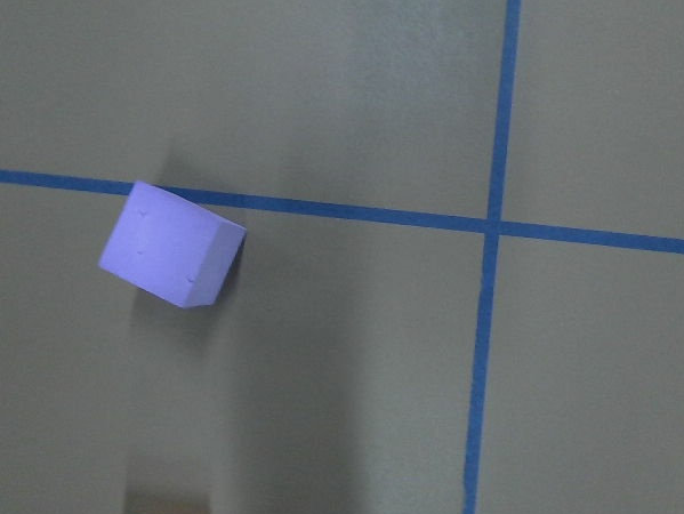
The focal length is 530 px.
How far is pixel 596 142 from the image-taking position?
37.1 centimetres

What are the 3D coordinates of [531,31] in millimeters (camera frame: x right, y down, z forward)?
(137, -163, 378)

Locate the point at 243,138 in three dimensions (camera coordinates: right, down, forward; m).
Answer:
(-0.073, -0.088, 0.391)

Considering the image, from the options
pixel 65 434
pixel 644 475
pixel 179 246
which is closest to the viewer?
pixel 179 246

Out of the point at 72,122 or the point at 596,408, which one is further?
the point at 72,122

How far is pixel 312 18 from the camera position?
1.282ft

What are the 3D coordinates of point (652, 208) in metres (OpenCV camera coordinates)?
(0.217, -0.034, 0.366)

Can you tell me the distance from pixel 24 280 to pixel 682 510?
19.65 inches

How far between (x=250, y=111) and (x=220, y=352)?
0.588 feet

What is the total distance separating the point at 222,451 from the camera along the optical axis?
383mm

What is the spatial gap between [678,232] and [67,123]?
453 millimetres

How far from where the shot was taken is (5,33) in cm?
40.9

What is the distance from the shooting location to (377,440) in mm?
375

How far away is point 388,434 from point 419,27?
0.295m

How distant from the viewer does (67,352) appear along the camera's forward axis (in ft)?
1.297

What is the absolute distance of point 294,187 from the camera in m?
0.387

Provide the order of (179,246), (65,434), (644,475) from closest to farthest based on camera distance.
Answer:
(179,246) → (644,475) → (65,434)

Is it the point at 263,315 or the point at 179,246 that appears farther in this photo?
the point at 263,315

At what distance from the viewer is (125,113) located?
0.399 m

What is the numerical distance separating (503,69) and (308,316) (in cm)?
22.8

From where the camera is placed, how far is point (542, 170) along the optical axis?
0.373 m

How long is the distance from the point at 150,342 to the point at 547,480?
30.0cm
